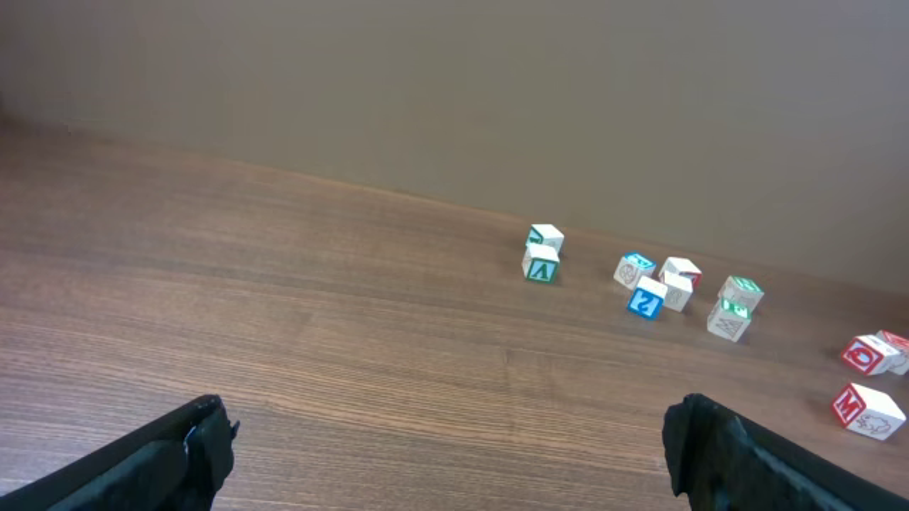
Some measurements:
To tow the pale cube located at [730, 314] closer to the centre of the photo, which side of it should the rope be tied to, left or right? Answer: left
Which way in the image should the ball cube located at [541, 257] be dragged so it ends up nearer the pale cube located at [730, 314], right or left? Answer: right
